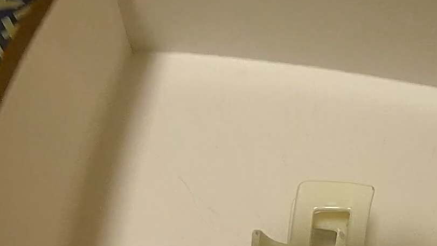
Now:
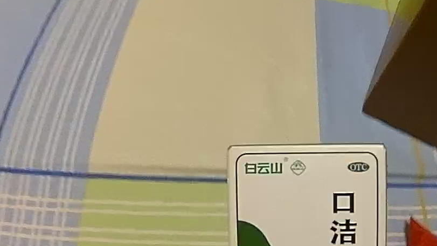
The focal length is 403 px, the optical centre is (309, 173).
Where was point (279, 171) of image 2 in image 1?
out of view
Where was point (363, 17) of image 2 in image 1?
hidden
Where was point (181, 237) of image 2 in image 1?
out of view
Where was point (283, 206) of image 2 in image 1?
out of view
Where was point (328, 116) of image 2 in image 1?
out of view
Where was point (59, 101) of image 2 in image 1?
out of view
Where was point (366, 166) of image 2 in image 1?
out of view
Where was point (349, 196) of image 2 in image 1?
out of view
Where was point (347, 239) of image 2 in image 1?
out of view
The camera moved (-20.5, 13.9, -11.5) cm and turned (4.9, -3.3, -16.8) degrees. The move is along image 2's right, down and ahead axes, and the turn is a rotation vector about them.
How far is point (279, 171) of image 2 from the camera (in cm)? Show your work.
Match in image 1: out of view, so can't triangulate
Depth by eye ≈ 12.3 cm
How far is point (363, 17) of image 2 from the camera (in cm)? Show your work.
Match in image 1: hidden, so can't triangulate
Depth by eye ≈ 33.0 cm
